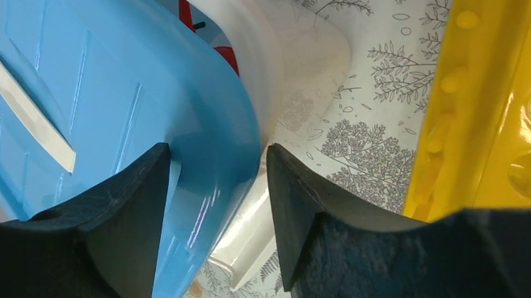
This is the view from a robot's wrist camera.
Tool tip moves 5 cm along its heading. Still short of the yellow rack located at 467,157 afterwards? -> no
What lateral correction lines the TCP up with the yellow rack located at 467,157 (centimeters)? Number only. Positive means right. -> 16.1
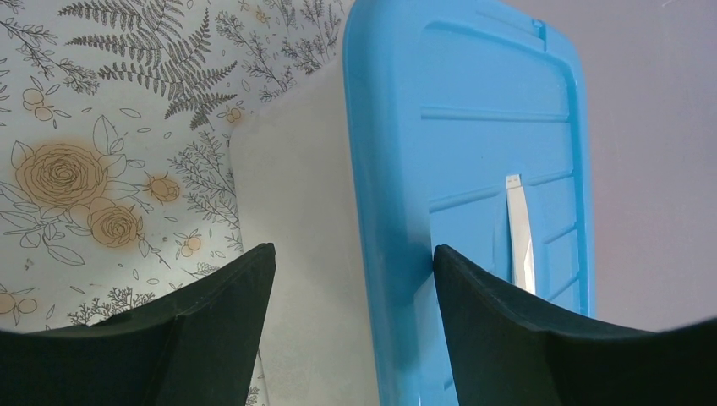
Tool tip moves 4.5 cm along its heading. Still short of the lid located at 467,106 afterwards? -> yes
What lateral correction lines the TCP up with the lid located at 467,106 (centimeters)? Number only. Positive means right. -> 5.6
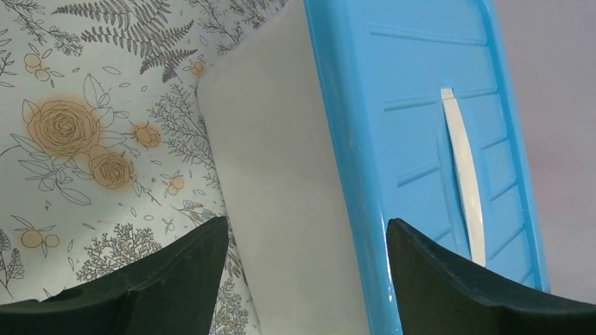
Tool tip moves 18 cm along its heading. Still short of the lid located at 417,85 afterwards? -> no
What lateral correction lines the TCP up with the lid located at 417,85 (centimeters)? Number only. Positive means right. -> 6.6
